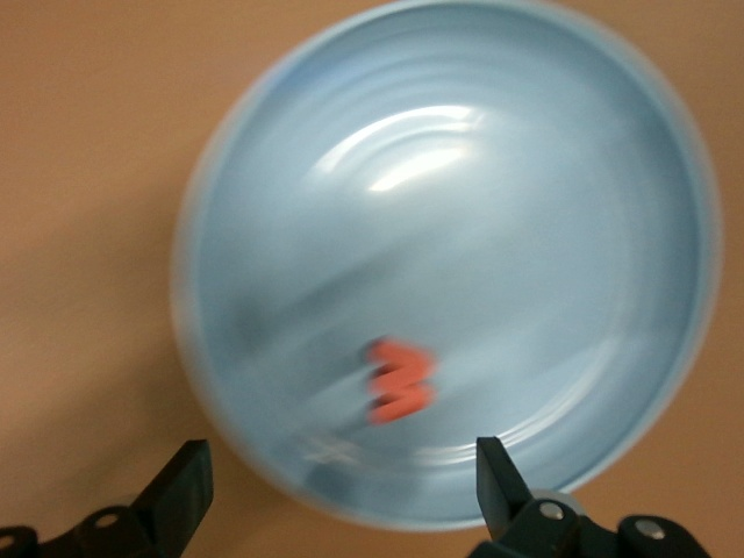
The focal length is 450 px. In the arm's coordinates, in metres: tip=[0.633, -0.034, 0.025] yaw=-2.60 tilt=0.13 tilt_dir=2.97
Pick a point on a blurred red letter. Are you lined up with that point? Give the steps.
Blurred red letter: pixel (399, 381)
Going straight down, the gripper lands at: (342, 413)
Gap right in the image ≈ 0.024 m
Gap up in the image ≈ 0.014 m
Image right, in the arm's axes = (cos(yaw), sin(yaw)) = (cos(-2.60), sin(-2.60)) = (-0.857, -0.516)
Image up, in the arm's axes = (-sin(yaw), cos(yaw)) = (0.516, -0.857)
Move = gap right × image right + gap up × image up = 0.024 × (-0.857, -0.516) + 0.014 × (0.516, -0.857) = (-0.013, -0.024) m
Target = tip + move = (0.633, -0.034) + (-0.013, -0.024) = (0.620, -0.058) m
Distance to move = √((-0.013)² + (-0.024)²) = 0.027 m
Lined up (within 0.02 m)? 0.027 ≥ 0.02, so no
